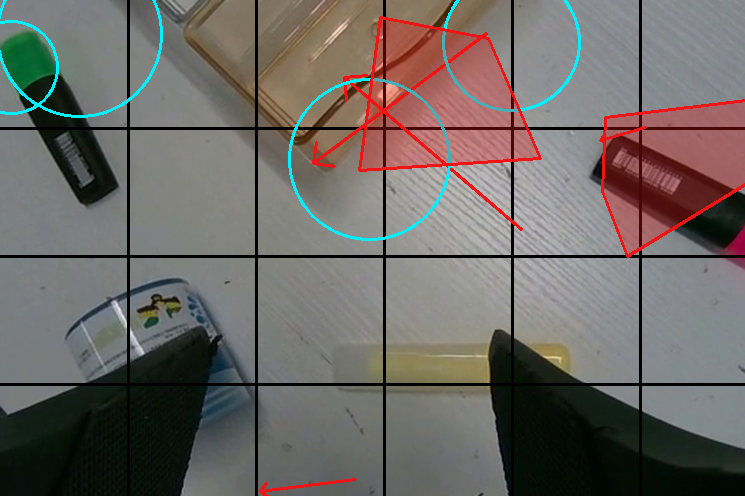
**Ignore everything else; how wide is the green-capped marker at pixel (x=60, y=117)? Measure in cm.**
Around 2.8 cm across.

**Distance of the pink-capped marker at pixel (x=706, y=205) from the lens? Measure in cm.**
It's roughly 26.4 cm from the lens.

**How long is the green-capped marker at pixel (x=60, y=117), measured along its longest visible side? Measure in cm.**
I make the green-capped marker at pixel (x=60, y=117) about 10.8 cm.

